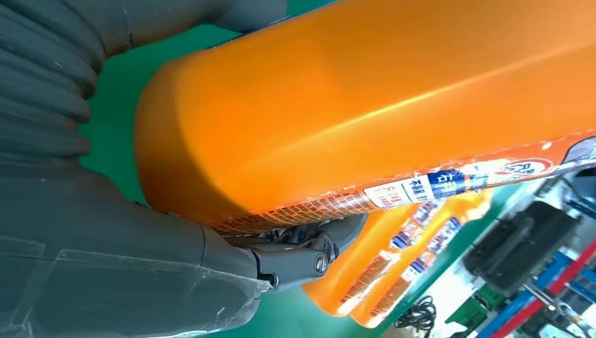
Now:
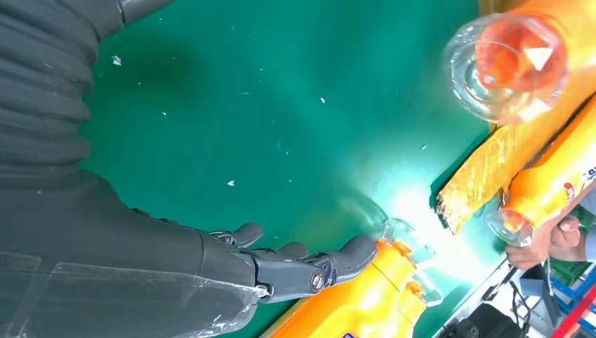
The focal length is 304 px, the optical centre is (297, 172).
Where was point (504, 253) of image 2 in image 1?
hidden
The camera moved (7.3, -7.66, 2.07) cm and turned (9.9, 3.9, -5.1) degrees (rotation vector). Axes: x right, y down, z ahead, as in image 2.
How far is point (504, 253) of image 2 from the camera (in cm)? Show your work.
Match in image 1: hidden, so can't triangulate
Depth by eye ≈ 63.8 cm
